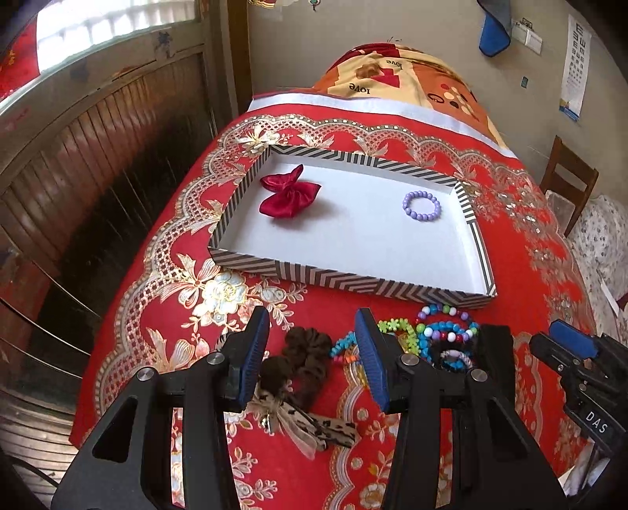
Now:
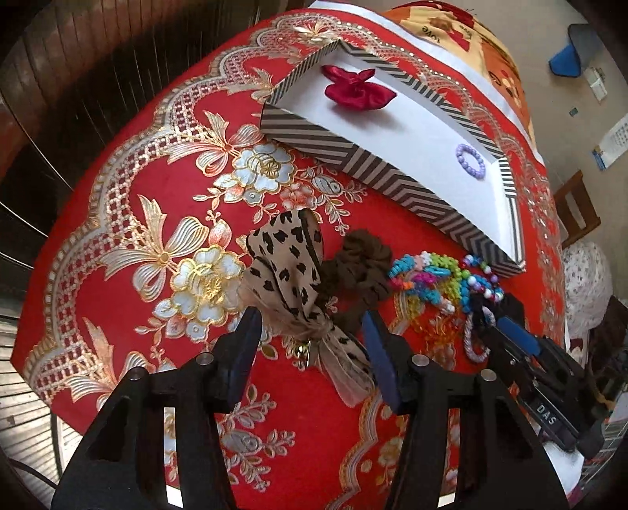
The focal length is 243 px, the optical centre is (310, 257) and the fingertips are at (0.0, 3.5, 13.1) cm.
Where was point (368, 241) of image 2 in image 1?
[301, 335]
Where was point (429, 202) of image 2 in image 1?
[358, 281]
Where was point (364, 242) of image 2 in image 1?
[296, 337]
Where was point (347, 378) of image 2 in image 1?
[303, 439]
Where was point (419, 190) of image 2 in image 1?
[344, 276]
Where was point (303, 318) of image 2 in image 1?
[256, 399]
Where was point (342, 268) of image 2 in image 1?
[280, 361]
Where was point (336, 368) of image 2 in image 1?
[293, 433]
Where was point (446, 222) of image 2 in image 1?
[385, 290]
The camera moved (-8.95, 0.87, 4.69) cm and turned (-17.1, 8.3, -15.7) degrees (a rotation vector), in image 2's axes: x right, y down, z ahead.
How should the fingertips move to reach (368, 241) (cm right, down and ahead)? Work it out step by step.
Same point in image 1: (301, 335)
Lens distortion: small
With the camera's turn undone = (301, 335) rotated by (17.1, -8.3, 15.7) degrees = (256, 252)
Shift in x = 256 − 368 = -112 px
Pixels from centre = 256 − 310 = -54 px
Depth = (focal length × move right − pixels from centre × move ahead) ÷ shift = (243 × (-8.95) − (-54) × 4.69) ÷ (-112) = (-2174.85 − (-253.26)) ÷ (-112) = -1921.59 ÷ (-112) = 17.2 cm
Right of the camera = (x − centre x) × depth ÷ focal length = (368 − 310) × 17.2 ÷ 243 = 4.1 cm
Down from the camera = (y − centre y) × depth ÷ focal length = (241 − 257) × 17.2 ÷ 243 = -1.1 cm
From the fingertips = (right, down, depth) − fingertips = (4.1, -1.1, 17.2) − (0.0, 3.5, 13.1) = (4.1, -4.6, 4.1) cm
If I closed now, would that point be between the fingertips? no
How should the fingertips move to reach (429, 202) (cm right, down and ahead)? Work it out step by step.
Same point in image 1: (358, 281)
Lens distortion: too large to triangulate
Estimated depth ≈ 18.9 cm
Right of the camera ≈ 10.3 cm
Down from the camera ≈ -4.7 cm
From the fingertips = (right, down, depth) − fingertips = (10.3, -4.7, 18.9) − (0.0, 3.5, 13.1) = (10.3, -8.2, 5.8) cm
If I closed now, would that point be between the fingertips? no
